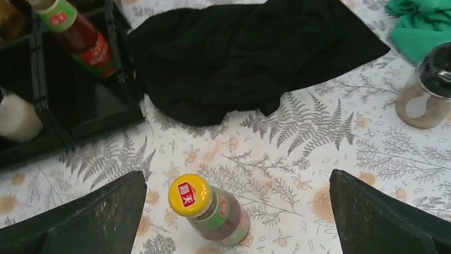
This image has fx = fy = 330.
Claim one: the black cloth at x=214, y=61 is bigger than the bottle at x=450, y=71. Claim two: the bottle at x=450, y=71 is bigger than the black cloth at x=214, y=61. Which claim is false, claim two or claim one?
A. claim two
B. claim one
A.
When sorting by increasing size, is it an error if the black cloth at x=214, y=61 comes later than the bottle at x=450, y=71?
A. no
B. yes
A.
